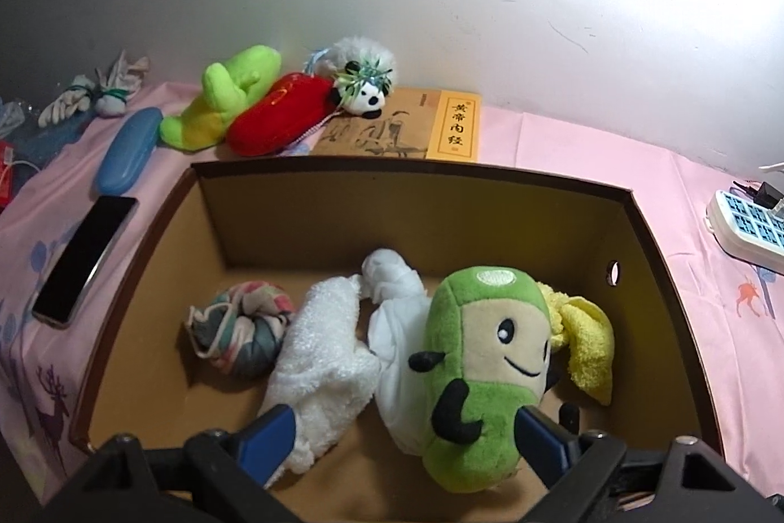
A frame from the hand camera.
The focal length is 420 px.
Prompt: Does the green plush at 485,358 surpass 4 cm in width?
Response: yes

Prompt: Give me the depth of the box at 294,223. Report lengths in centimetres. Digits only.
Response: 30.2

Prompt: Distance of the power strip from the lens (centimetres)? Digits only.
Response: 38.1

